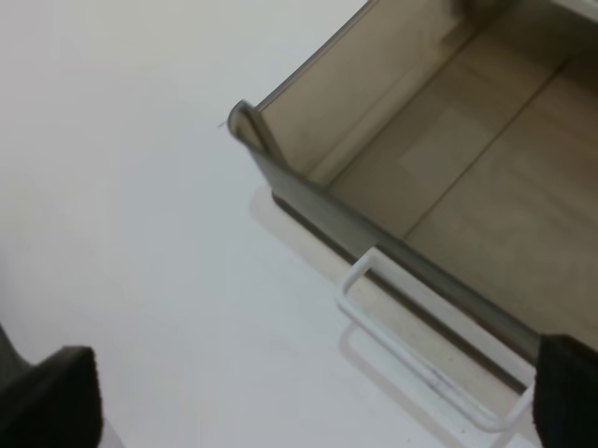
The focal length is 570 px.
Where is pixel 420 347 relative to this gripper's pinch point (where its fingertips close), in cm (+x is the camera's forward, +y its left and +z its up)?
(19.8, -6.4, -3.9)

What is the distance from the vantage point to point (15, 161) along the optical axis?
16.98 inches

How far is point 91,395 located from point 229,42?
1.286ft

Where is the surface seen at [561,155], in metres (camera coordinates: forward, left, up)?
(0.367, -0.166, 0.044)

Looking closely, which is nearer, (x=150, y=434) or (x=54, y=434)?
(x=54, y=434)

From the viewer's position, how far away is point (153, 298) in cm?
36.3

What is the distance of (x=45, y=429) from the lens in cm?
8.8

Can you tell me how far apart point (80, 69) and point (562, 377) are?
0.46m

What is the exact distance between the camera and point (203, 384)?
1.090 ft

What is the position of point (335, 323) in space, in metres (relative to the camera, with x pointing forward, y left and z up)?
(0.335, -0.021, -0.058)

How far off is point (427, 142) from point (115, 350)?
24.4 centimetres

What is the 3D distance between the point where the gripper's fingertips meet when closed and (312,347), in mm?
215

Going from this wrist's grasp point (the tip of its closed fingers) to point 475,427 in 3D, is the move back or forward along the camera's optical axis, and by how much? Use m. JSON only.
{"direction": "forward", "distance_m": 0.178}

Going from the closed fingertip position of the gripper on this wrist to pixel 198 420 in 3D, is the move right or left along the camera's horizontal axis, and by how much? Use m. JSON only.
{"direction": "left", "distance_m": 0.060}

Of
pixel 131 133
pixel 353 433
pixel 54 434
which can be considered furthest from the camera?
pixel 131 133

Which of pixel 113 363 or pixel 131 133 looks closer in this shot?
pixel 113 363

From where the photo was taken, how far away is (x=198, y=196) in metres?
0.40

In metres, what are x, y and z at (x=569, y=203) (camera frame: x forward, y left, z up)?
(0.352, -0.164, 0.013)

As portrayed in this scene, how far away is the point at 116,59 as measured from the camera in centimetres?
46.3

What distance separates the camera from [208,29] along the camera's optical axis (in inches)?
18.29

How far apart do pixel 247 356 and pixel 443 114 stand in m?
0.21

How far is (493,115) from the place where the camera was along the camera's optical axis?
0.39m

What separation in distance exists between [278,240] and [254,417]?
110 mm

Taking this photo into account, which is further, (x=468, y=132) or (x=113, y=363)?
(x=468, y=132)

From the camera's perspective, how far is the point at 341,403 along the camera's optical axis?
0.31m

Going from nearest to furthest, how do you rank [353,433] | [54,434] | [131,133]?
[54,434]
[353,433]
[131,133]
